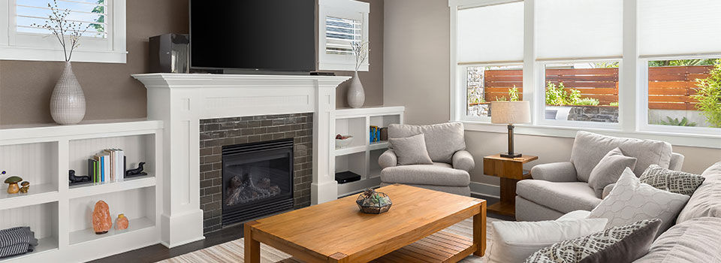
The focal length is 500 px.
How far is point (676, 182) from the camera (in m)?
2.60
